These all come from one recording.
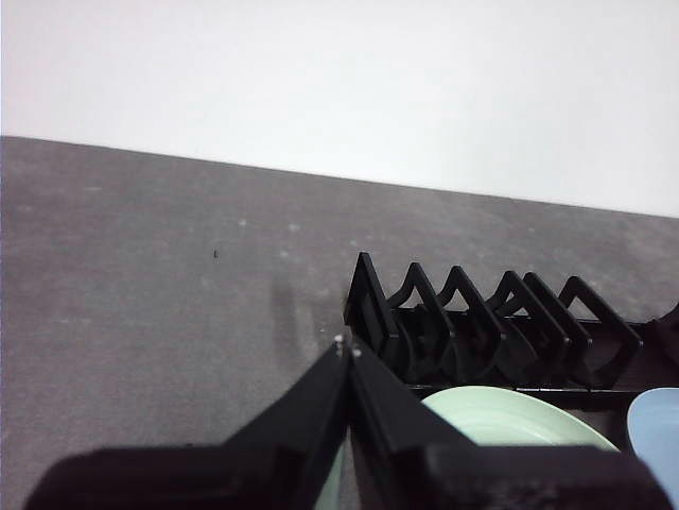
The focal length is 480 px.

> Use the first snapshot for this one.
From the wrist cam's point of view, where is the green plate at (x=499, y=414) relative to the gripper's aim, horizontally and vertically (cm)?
Right 12.4 cm, down 18.9 cm
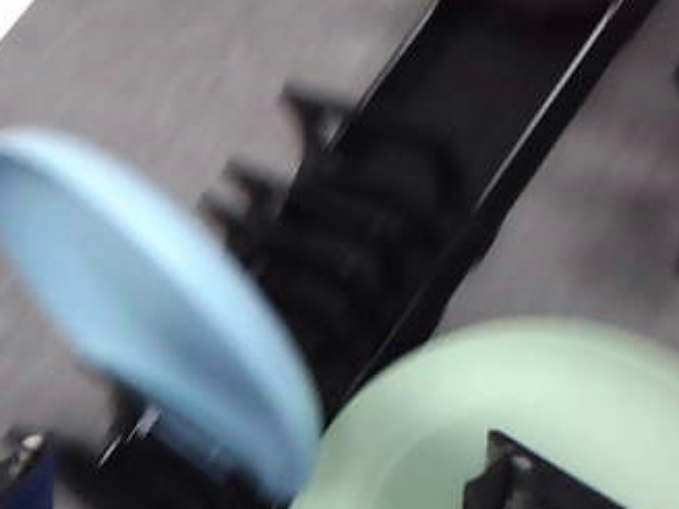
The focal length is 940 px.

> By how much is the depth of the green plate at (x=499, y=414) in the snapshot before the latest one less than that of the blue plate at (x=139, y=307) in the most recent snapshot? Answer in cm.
6.9 cm
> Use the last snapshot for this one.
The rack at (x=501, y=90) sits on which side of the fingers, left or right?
Right
